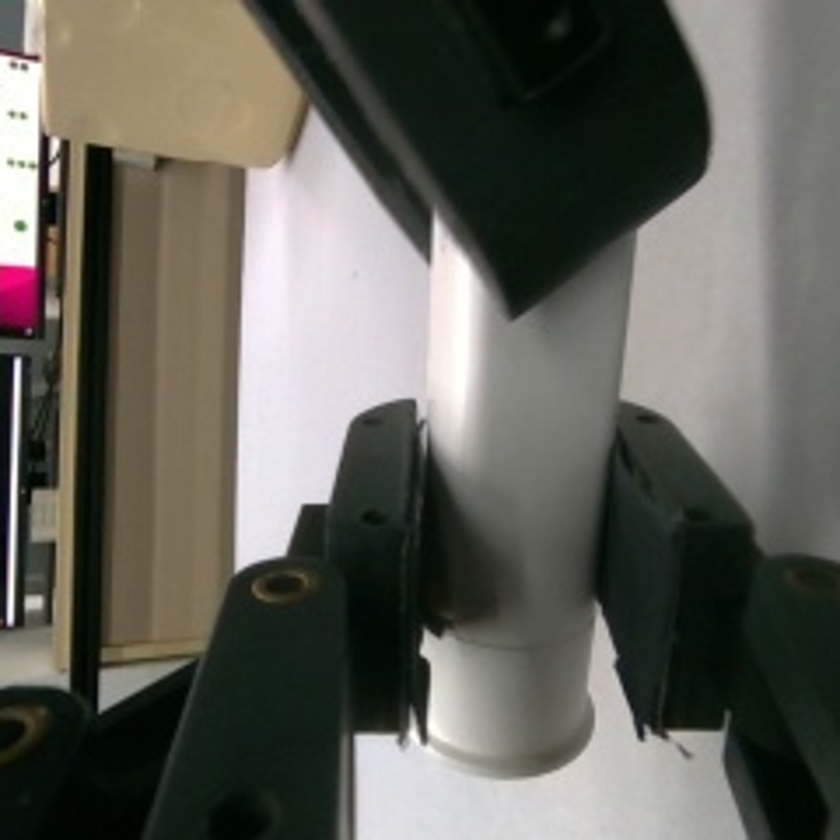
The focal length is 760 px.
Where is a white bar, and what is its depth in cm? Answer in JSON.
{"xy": [523, 376], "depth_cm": 7.6}
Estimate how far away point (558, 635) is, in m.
0.087
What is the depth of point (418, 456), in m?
0.089
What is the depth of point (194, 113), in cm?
33.4
